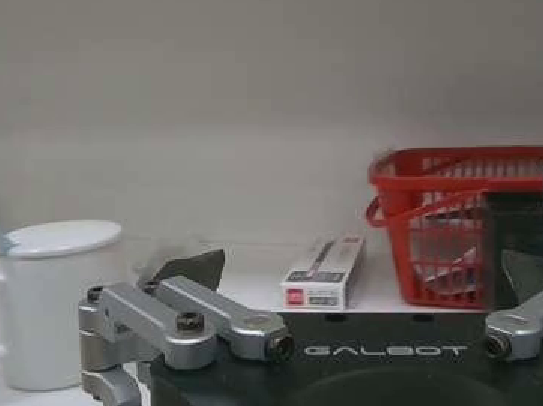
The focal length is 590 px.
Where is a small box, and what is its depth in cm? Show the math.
Location: (318, 283)
Endpoints: (288, 272), (356, 272)
Size in pixels = 356 − 288 = 68 px
Actual size ≈ 6.2 cm
Distance = focal length × actual size / size in pixels = 590 × 6.2 / 68 = 53.8 cm
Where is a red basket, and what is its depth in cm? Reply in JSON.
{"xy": [431, 189], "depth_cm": 47.0}
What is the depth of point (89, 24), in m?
0.74
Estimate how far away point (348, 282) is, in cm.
53.0
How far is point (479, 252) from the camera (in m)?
0.48
